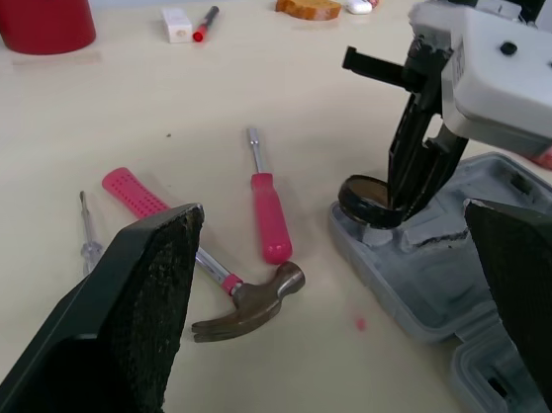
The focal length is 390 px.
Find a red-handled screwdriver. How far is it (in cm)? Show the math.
Position in the image: (267, 216)
Edges: (253, 199), (277, 193)
Span in pixels = √((277 − 253)² + (199 − 193)²) = 25 px
Real span ≈ 1.8 cm
Distance = focal length × real span / span in pixels = 390 × 1.8 / 25 = 28.1 cm
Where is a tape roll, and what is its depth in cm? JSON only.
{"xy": [363, 200], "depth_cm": 23.4}
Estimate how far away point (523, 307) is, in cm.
7.9
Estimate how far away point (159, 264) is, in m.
0.073
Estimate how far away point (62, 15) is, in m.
0.448
